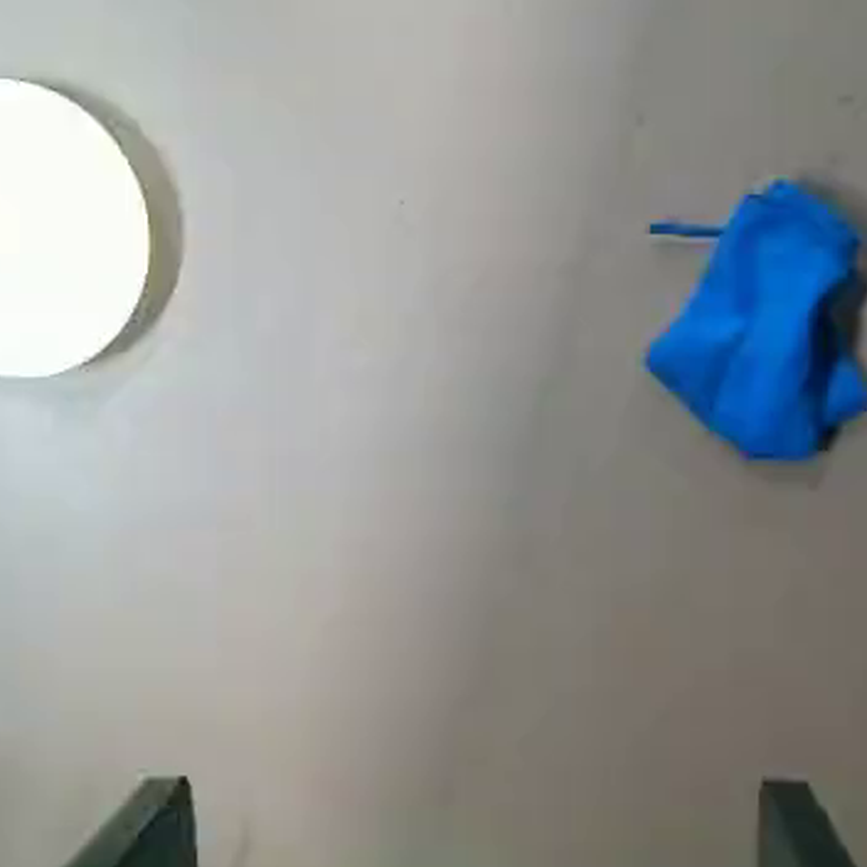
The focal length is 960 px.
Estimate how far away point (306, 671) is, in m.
0.668
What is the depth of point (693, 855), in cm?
67.1
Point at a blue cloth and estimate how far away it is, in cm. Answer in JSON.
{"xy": [754, 353], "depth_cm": 57.1}
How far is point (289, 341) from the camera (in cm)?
62.2
